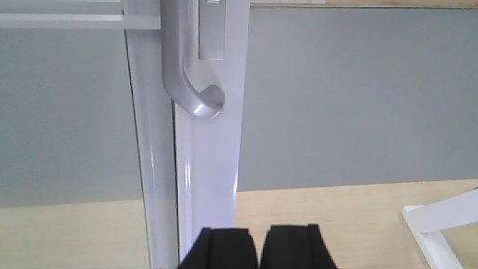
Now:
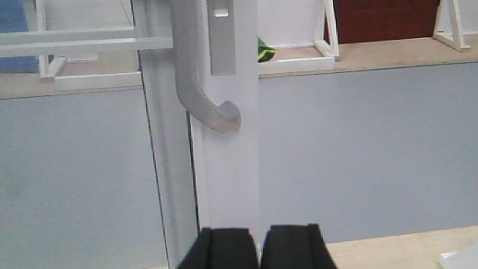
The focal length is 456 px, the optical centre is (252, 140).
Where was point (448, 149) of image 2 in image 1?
[427, 100]
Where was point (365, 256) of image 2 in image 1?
[334, 203]
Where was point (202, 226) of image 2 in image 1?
[180, 194]
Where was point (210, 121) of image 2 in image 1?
[194, 109]
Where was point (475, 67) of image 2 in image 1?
[467, 14]
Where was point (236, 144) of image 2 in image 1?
[219, 124]
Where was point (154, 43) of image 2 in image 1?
[141, 23]
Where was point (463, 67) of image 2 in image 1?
[455, 13]
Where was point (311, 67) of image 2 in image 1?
[302, 0]
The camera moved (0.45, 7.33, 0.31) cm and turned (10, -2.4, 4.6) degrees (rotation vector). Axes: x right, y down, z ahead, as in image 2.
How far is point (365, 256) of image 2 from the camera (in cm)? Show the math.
Match in image 1: (334, 203)
Lens distortion: small
Without the rotation = (334, 203) rotated by (-10, 2.4, -4.6) degrees = (366, 280)
Parallax in y = 280 - 256 = 24 px
Pixels from centre = 280 - 140 = 140 px
Depth = (focal length · move down - pixels from centre · move ahead) / parallax = (456 · 7.33 - 140 · 0.31) / 24 = (3342.48 - 43.4) / 24 = 3299.08 / 24 = 137.5 cm
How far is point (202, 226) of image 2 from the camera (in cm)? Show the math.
Match in image 1: (180, 194)
Lens distortion: small
Without the rotation = (180, 194) rotated by (-10, 2.4, -4.6) degrees = (205, 282)
Parallax in y = 282 - 226 = 56 px
Pixels from centre = 282 - 140 = 142 px
Depth = (focal length · move down - pixels from centre · move ahead) / parallax = (456 · 7.33 - 142 · 0.31) / 56 = (3342.48 - 44.02) / 56 = 3298.46 / 56 = 58.9 cm
